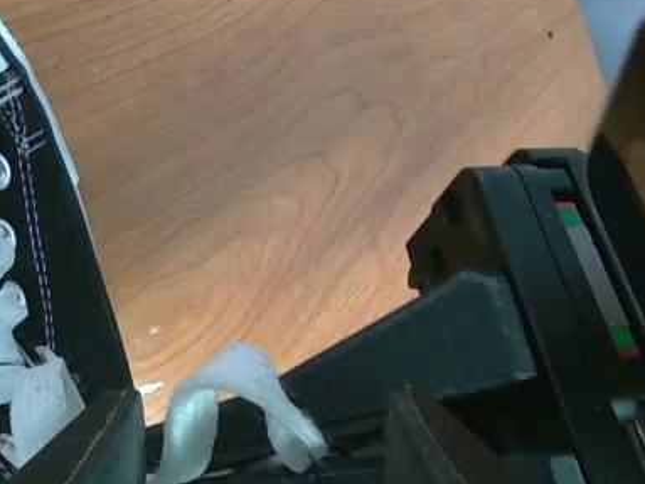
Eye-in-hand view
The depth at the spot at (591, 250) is 124 millimetres.
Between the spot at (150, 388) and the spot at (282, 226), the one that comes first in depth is the spot at (150, 388).
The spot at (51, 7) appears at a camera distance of 206 millimetres.
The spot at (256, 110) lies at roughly 271 millimetres from the camera.
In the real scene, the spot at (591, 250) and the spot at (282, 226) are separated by 167 millimetres, point to point.
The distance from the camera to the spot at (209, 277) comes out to 248 millimetres.
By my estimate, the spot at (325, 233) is 297 millimetres from the camera.
